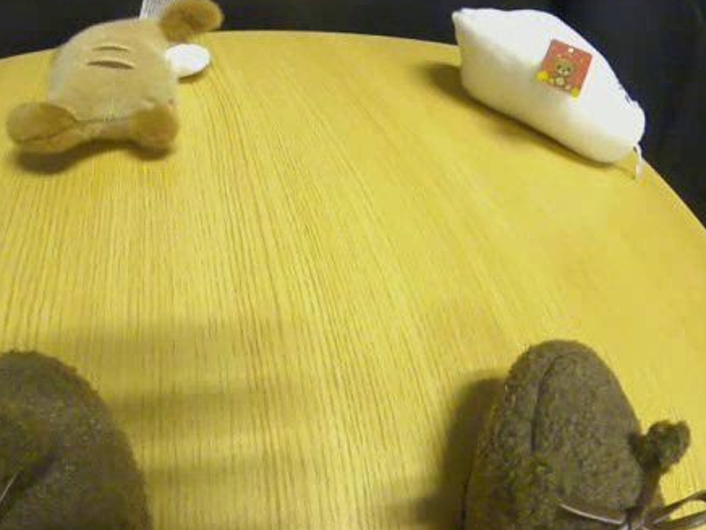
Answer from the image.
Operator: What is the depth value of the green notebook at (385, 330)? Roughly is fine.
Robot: This image doesn't seem to have a green notebook in it.
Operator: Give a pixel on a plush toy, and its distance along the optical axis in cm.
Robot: (107, 88), 31 cm
